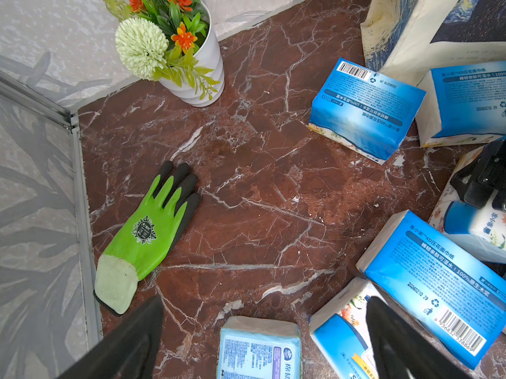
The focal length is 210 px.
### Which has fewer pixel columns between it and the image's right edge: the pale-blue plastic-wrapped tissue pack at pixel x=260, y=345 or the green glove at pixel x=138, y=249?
the pale-blue plastic-wrapped tissue pack

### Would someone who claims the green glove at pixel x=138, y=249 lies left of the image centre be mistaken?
no

